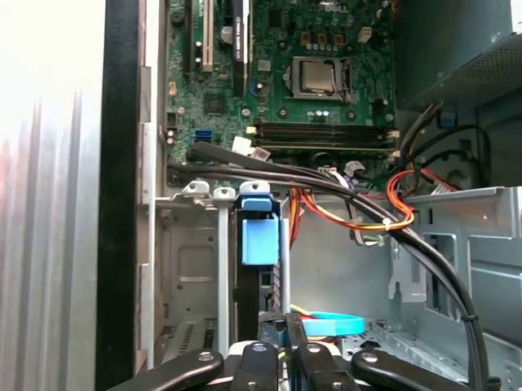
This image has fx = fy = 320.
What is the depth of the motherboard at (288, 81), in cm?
34.5
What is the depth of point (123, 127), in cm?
16.6
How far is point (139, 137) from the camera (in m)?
0.17
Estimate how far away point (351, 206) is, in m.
0.29
